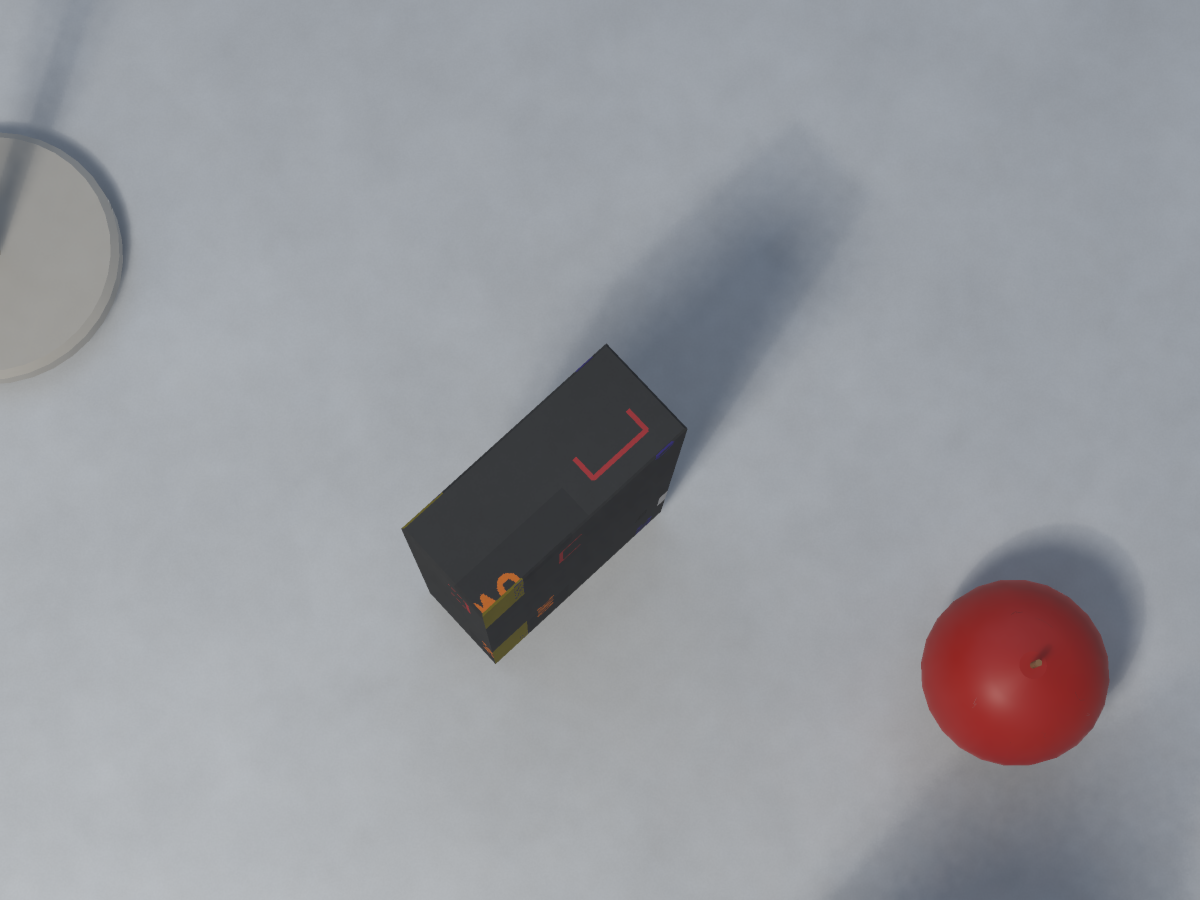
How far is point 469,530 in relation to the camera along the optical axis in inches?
28.64

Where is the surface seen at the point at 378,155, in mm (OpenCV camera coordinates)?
(-94, -125, 939)

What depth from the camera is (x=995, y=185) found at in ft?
3.092

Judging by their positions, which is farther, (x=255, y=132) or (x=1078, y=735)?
(x=255, y=132)

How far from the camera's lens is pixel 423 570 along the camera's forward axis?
2.663ft

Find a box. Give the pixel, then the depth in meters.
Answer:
(548, 503), 0.730 meters

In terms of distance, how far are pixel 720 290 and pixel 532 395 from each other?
0.299 ft

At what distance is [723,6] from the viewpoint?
95.4cm

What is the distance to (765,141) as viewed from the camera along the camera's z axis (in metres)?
0.944

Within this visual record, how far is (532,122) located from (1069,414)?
25.8 centimetres

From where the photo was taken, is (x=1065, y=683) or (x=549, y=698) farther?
(x=549, y=698)

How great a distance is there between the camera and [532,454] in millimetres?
732

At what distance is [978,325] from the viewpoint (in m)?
0.931

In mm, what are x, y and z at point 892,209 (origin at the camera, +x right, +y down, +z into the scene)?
(124, -102, 939)

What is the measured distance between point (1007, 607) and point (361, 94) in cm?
34.7

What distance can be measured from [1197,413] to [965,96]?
0.167 metres

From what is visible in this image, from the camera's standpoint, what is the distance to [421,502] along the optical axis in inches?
35.91
